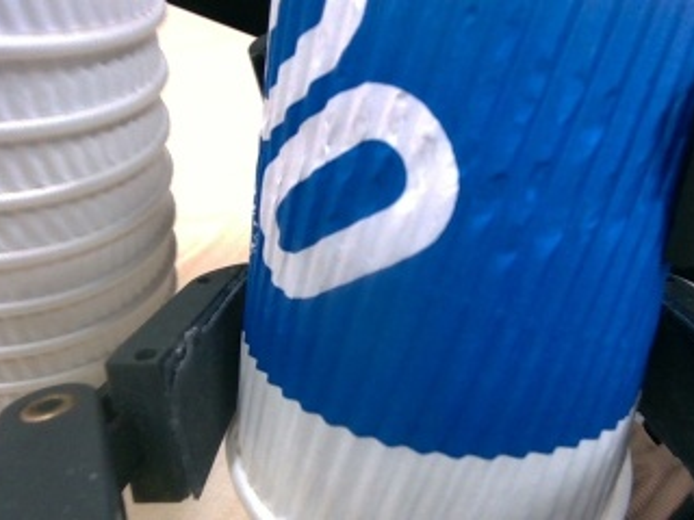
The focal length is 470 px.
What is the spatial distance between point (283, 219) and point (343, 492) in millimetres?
37

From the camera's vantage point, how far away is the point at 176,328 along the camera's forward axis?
0.075m

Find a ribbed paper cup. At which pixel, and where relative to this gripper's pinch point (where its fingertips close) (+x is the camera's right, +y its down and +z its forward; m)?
[467,261], offset (-0.006, -0.007, -0.062)

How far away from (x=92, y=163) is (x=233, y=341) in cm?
5.3

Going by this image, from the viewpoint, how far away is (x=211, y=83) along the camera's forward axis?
421 millimetres

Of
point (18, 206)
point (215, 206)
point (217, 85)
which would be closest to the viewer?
point (18, 206)

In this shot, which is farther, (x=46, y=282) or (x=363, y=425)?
(x=46, y=282)

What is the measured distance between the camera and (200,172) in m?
0.311

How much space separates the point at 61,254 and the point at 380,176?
0.300 feet

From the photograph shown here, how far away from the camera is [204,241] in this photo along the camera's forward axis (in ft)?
0.858

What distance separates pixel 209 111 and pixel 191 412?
0.347m

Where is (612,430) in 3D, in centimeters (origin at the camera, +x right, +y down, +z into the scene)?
(3.6, 2.3, 6.1)

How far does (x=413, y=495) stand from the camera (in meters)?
0.060

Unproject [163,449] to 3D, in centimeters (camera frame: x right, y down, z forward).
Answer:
(-2.6, 2.7, 7.0)

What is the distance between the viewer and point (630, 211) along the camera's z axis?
49 millimetres

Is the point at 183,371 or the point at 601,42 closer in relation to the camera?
the point at 601,42

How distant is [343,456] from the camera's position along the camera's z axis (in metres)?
0.062

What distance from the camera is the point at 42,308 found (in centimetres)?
11.7
